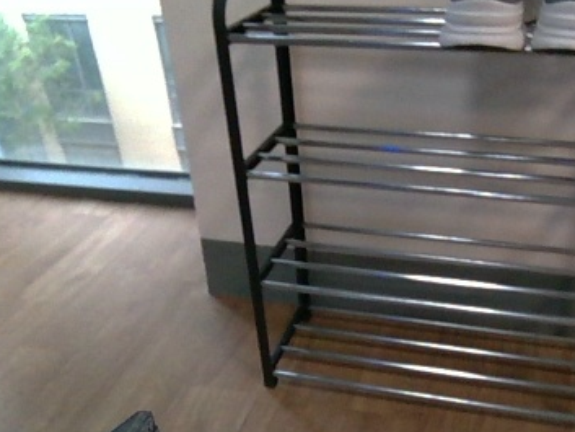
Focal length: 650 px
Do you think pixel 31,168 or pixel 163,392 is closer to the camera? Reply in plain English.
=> Pixel 163,392, it seems.
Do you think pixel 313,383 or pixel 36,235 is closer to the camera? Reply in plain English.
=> Pixel 313,383, it seems.
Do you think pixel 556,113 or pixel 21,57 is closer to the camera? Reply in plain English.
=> Pixel 556,113, it seems.
